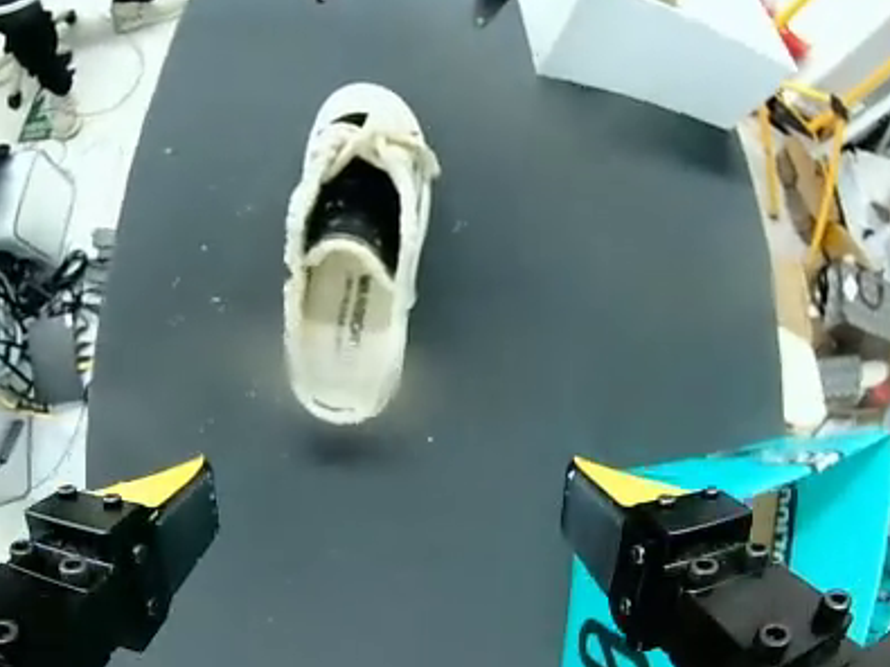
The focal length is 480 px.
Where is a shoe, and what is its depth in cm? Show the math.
Pixel: (350, 253)
Edges: (285, 242), (421, 265)
Apparent size = sqrt((421 - 285)^2 + (265 - 242)^2) = 138 px
Physical size: about 8.4 cm
Distance = focal length * physical size / apparent size = 480 * 8.4 / 138 = 29.2 cm
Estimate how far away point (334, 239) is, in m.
0.286
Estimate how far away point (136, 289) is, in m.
0.339
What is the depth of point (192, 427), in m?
0.321
